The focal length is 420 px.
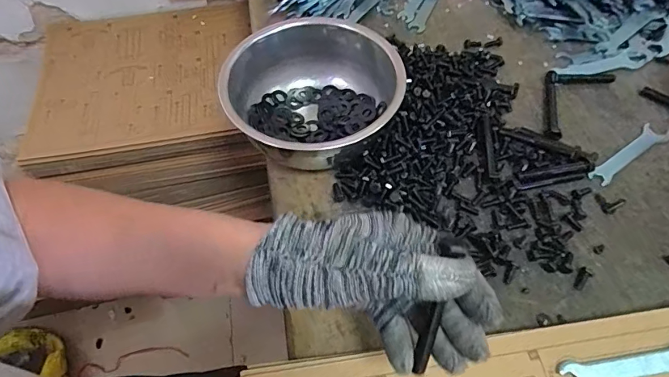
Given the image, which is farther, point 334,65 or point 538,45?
point 538,45

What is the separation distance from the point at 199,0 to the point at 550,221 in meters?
0.689

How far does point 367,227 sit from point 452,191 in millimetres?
195

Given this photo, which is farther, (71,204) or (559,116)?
(559,116)

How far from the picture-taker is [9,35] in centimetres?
73.7

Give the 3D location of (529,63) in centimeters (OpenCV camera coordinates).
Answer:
(23.4, -14.9, 51.0)

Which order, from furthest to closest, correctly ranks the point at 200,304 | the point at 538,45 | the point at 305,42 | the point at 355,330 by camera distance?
1. the point at 200,304
2. the point at 538,45
3. the point at 305,42
4. the point at 355,330

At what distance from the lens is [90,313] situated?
1068 mm

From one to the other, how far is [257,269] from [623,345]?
0.284 meters

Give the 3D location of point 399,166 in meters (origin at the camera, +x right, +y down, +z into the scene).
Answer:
(0.063, -0.021, 0.406)

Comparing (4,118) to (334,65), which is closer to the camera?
(334,65)

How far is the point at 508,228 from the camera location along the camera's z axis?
1.262 ft

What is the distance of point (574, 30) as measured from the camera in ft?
1.739

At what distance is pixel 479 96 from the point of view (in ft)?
1.528

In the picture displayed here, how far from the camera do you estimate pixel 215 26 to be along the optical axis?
0.745 metres

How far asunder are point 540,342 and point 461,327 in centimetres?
11.8

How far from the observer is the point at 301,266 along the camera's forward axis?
21.9 centimetres

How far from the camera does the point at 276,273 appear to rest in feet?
0.736

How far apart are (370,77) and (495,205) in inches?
7.26

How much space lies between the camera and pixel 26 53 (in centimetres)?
77.4

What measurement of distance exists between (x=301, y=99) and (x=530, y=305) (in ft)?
1.011

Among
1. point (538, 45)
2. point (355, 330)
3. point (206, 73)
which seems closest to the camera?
point (355, 330)

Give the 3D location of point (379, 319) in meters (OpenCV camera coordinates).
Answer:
(0.029, 0.084, 0.271)
